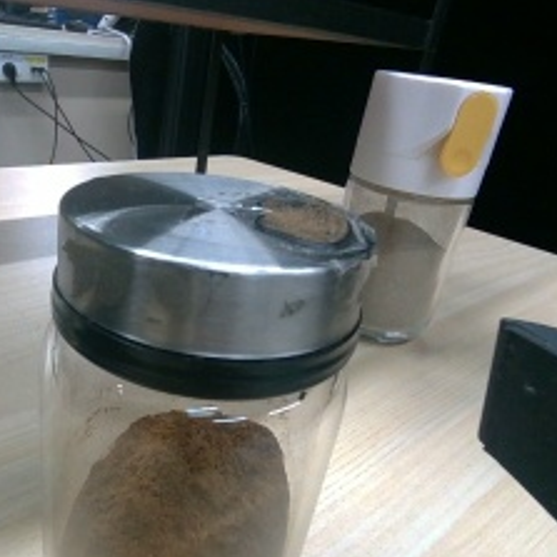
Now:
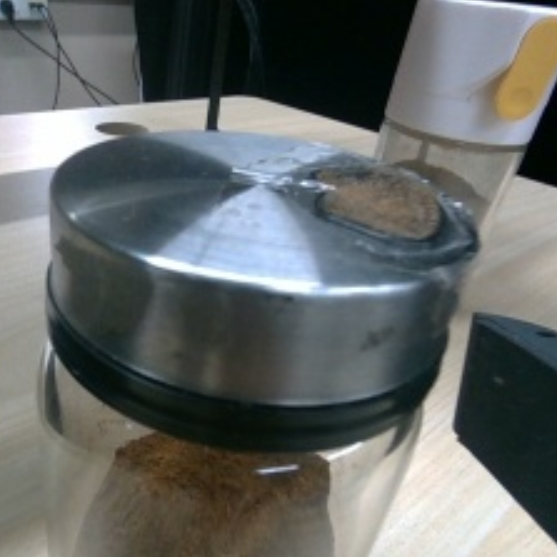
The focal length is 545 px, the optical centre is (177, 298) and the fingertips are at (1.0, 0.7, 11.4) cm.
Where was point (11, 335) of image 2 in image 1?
[8, 361]
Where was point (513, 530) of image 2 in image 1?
[461, 536]
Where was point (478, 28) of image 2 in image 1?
[422, 99]
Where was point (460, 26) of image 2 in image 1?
[408, 97]
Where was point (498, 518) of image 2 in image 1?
[449, 526]
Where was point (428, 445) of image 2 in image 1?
[386, 464]
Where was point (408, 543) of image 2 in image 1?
[364, 545]
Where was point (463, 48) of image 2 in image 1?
[411, 115]
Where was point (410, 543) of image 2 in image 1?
[367, 545]
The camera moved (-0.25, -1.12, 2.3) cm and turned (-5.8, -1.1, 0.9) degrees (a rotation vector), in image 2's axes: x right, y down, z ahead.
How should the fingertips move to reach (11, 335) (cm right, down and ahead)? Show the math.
In image 1: (8, 361)
Lens distortion: small
Without the rotation = (8, 361) rotated by (5.8, 1.1, -0.9) degrees = (21, 308)
Parallax in y = 308 - 335 = -27 px
Pixels from centre = 308 - 298 = 10 px
Depth = (focal length * move down - pixels from centre * move ahead) / parallax = (545 * (-1.12) - 10 * 2.3) / (-27) = (-610.4 - 23) / (-27) = -633.4 / (-27) = 23.5 cm
Right of the camera = (x - centre x) * depth / focal length = (11 - 177) * 23.5 / 545 = -7.2 cm
Down from the camera = (y - centre y) * depth / focal length = (335 - 298) * 23.5 / 545 = 1.6 cm
Offset = (right, down, depth) - fingertips = (-7.2, 1.6, 23.5) - (1.0, 0.7, 11.4) = (-8.2, 0.9, 12.1) cm
Between the fingers? no
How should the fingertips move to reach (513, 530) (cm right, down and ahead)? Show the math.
In image 1: (461, 536)
Lens distortion: small
Without the rotation = (461, 536) rotated by (5.8, 1.1, -0.9) degrees = (467, 471)
Parallax in y = 471 - 530 = -59 px
Pixels from centre = 471 - 298 = 173 px
Depth = (focal length * move down - pixels from centre * move ahead) / parallax = (545 * (-1.12) - 173 * 2.3) / (-59) = (-610.4 - 397.9) / (-59) = -1008.3 / (-59) = 17.1 cm
Right of the camera ~ 10.7 cm
Down from the camera ~ 7.4 cm
Offset = (right, down, depth) - fingertips = (10.7, 7.4, 17.1) - (1.0, 0.7, 11.4) = (9.7, 6.7, 5.7) cm
Between the fingers? no
